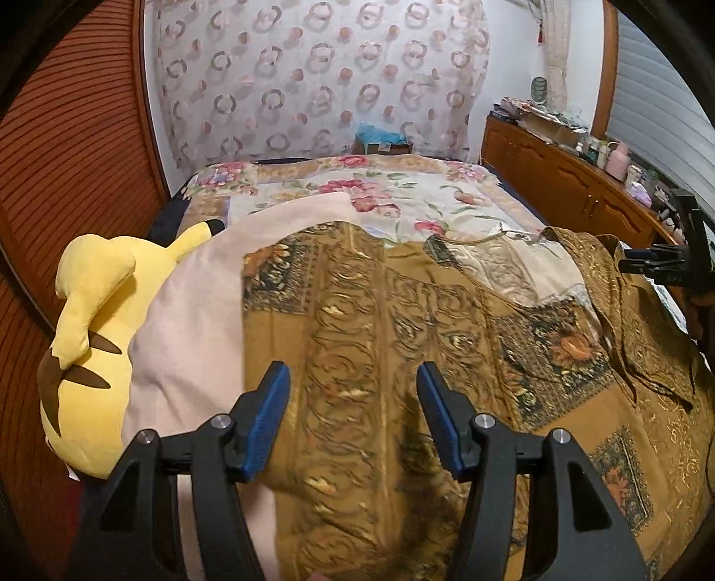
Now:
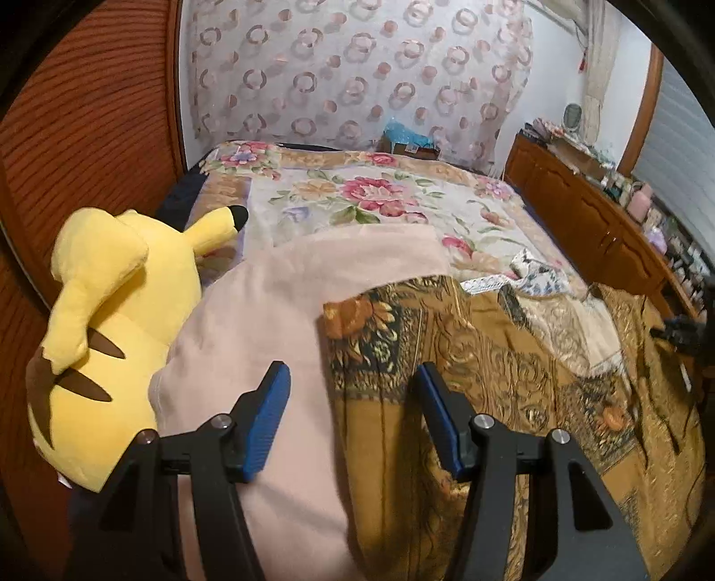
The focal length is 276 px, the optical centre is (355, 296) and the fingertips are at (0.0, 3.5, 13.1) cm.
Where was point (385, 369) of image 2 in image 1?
[275, 288]
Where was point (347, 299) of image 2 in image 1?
[258, 249]
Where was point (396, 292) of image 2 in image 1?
[295, 238]
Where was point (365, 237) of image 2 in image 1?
[284, 207]
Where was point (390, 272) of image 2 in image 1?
[296, 228]
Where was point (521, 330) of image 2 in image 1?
[448, 269]
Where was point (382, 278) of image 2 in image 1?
[289, 232]
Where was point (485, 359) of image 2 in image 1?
[383, 282]
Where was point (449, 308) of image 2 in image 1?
[340, 242]
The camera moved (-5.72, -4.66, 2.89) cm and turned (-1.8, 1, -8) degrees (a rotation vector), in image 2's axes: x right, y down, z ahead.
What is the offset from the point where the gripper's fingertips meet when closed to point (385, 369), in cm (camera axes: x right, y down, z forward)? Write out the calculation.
Same point in image 1: (275, 288)
Lens distortion: small
Without the rotation = (275, 288) rotated by (1.8, -1, 8) degrees = (272, 268)
Disparity in x = 272 - 385 = -113 px
Pixels from centre = 272 - 355 = -83 px
Depth = (focal length * move right - pixels from centre * move ahead) / disparity = (276 * (-5.72) - (-83) * 2.89) / (-113) = (-1578.72 - (-239.87)) / (-113) = -1338.85 / (-113) = 11.8 cm
Right of the camera = (x - centre x) * depth / focal length = (385 - 355) * 11.8 / 276 = 1.3 cm
Down from the camera = (y - centre y) * depth / focal length = (369 - 296) * 11.8 / 276 = 3.1 cm
Offset = (right, down, depth) - fingertips = (1.3, 3.1, 11.8) - (0.0, 3.5, 13.1) = (1.3, -0.4, -1.3) cm
Between the fingers? yes
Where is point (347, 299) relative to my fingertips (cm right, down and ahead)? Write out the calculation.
Same point in image 1: (258, 249)
Lens distortion: small
Without the rotation = (258, 249) rotated by (1.8, -1, 8) degrees = (260, 226)
Disparity in x = 260 - 347 = -87 px
Pixels from centre = 260 - 355 = -95 px
Depth = (focal length * move right - pixels from centre * move ahead) / disparity = (276 * (-5.72) - (-95) * 2.89) / (-87) = (-1578.72 - (-274.55)) / (-87) = -1304.17 / (-87) = 15.0 cm
Right of the camera = (x - centre x) * depth / focal length = (347 - 355) * 15.0 / 276 = -0.4 cm
Down from the camera = (y - centre y) * depth / focal length = (299 - 296) * 15.0 / 276 = 0.2 cm
Offset = (right, down, depth) - fingertips = (-0.4, 0.2, 15.0) - (0.0, 3.5, 13.1) = (-0.4, -3.3, 1.9) cm
Between the fingers? no
